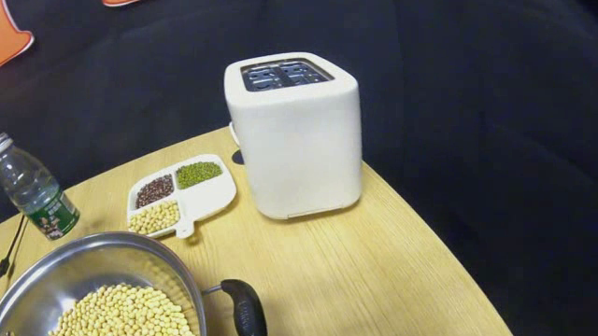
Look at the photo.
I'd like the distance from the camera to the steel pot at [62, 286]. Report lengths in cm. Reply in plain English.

Seen from the camera, the steel pot at [62, 286] lies at a depth of 22.6 cm.

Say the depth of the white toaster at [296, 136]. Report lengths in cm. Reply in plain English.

Along the camera's viewing axis, the white toaster at [296, 136] is 27.5 cm out.

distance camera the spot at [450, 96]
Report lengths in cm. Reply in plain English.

The camera depth at the spot at [450, 96] is 57.5 cm.

